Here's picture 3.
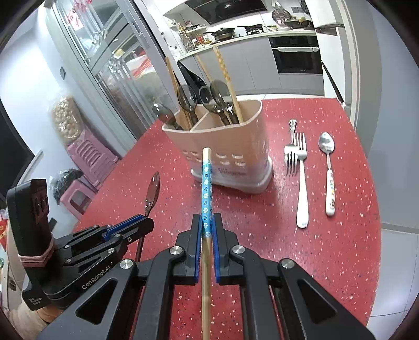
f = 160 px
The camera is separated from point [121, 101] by 88.8 cm.
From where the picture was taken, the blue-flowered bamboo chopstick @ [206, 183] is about 13.8 cm away.
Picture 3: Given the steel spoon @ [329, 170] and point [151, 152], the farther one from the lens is point [151, 152].
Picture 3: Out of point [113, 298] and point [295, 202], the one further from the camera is point [295, 202].
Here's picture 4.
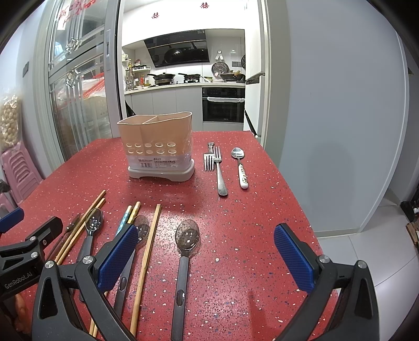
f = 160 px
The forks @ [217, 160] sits 40.3 cm from the camera.
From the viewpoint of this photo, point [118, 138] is 64.5 cm away.
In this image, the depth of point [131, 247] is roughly 9.5 cm.
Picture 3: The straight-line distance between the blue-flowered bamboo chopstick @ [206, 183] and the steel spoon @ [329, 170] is 21.6 cm.
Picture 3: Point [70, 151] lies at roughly 106.1 cm from the camera.
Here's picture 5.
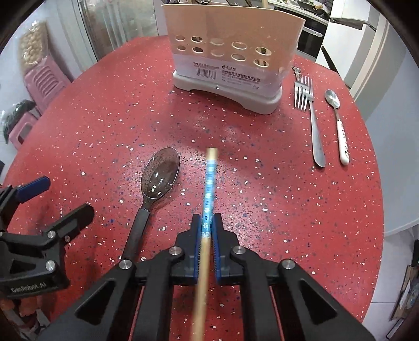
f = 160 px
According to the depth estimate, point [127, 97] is 20.8 cm from the camera.
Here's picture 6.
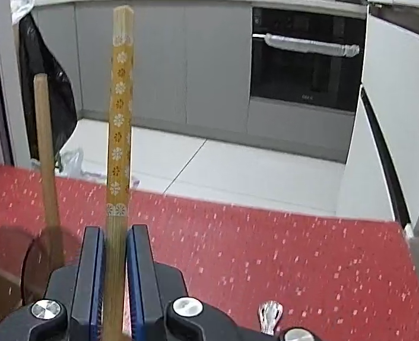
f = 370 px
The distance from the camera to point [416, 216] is 44.8 cm.
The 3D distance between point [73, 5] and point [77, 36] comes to 19.0 cm.
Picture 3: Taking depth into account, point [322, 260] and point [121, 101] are 120.7 cm apart.
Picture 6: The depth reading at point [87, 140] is 190.1 cm.
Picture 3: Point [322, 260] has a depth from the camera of 14.4 cm.
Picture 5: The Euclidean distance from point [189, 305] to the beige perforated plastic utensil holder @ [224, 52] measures 23.7 cm.
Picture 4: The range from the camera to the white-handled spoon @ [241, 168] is 35.2 cm.
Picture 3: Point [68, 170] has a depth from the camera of 109.8 cm.
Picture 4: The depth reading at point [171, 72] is 207.4 cm.
